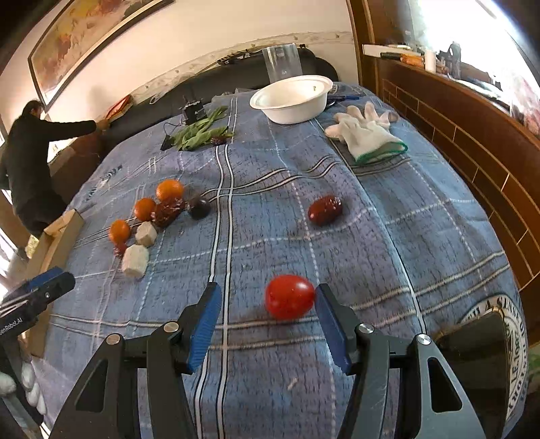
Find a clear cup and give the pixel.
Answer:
[283,62]

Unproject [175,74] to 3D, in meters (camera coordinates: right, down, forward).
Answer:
(-0.695, -1.206, 1.117)

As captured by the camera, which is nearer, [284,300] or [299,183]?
[284,300]

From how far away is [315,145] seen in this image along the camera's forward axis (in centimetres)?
23.5

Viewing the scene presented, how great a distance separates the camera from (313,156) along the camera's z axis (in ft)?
0.74

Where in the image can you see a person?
[23,162]

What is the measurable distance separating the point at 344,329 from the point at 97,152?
2.06m

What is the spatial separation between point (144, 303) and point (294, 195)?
18.3cm

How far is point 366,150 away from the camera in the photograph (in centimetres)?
20.9

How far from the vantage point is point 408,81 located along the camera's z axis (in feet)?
1.46

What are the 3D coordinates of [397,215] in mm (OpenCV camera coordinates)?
(118, -16, 161)

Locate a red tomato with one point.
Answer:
(290, 297)

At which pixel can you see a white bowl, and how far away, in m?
[292, 98], 0.349 m

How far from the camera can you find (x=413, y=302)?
0.10 metres

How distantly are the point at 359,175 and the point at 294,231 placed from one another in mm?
102

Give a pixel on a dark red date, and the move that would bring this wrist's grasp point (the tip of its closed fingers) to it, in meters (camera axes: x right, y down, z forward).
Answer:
(324, 209), offset (0.048, -0.056, 0.040)

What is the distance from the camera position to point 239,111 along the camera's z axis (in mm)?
443

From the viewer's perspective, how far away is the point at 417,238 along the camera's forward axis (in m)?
0.14

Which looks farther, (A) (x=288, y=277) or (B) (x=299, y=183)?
(B) (x=299, y=183)

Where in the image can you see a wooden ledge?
(450,89)

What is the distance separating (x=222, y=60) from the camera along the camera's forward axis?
3.380 ft

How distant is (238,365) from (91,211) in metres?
0.44

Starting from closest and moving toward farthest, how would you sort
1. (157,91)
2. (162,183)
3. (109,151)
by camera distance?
(162,183) → (157,91) → (109,151)
